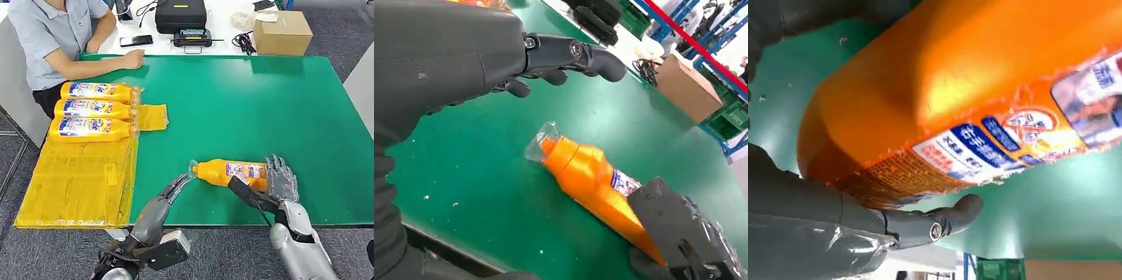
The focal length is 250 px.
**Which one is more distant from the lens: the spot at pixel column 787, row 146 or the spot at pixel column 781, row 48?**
The spot at pixel column 787, row 146

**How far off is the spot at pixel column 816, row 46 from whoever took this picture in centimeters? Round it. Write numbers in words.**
Fourteen centimetres

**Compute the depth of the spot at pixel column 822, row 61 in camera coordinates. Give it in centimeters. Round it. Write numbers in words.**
Fifteen centimetres

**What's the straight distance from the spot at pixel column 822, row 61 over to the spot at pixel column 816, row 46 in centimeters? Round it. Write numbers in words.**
One centimetre

